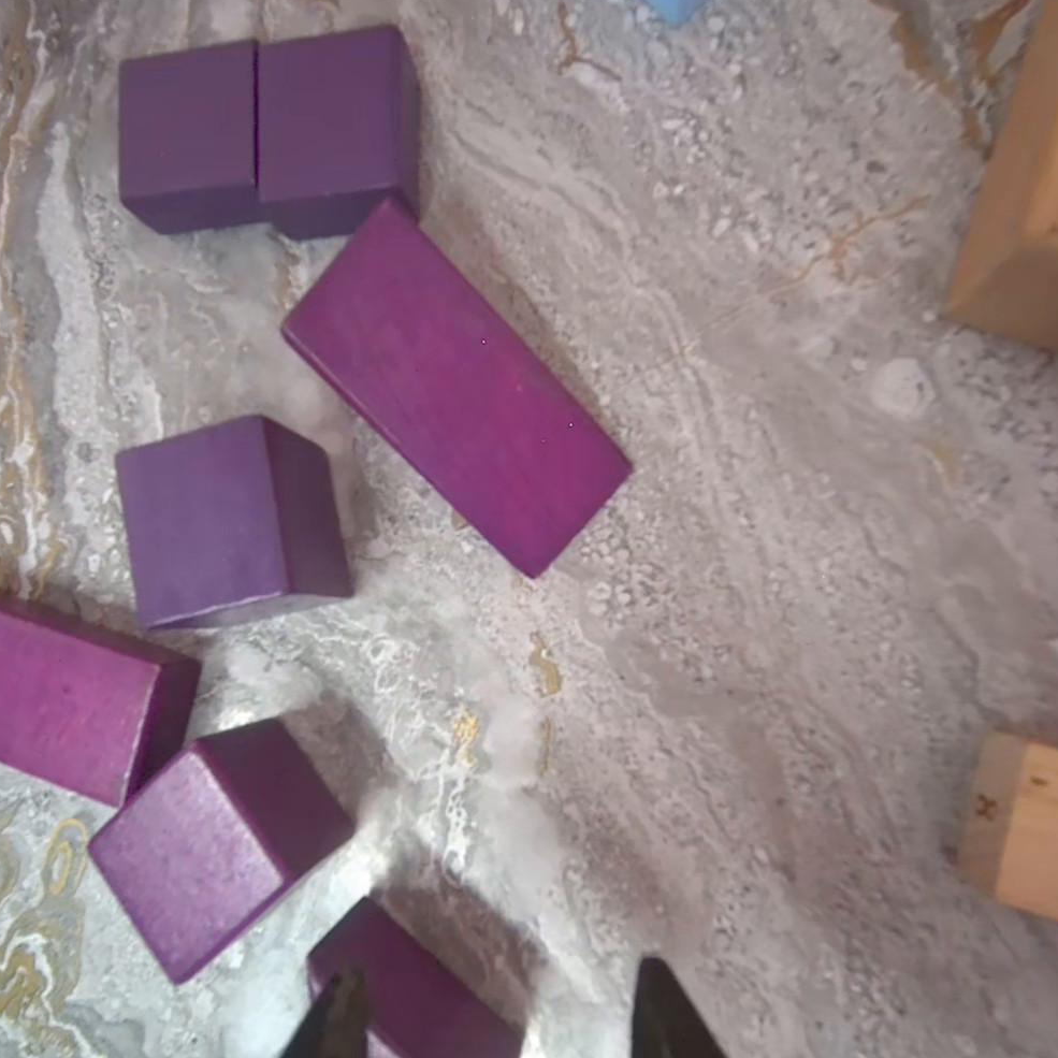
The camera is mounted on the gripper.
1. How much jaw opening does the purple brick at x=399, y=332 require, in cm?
Roughly 2.9cm.
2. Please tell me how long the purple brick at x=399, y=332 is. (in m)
Roughly 0.063m.
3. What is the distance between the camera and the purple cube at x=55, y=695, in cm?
Roughly 14.8cm.
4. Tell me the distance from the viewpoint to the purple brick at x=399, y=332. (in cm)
Roughly 13.0cm.
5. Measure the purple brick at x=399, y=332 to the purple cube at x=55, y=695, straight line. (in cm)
Roughly 9.8cm.
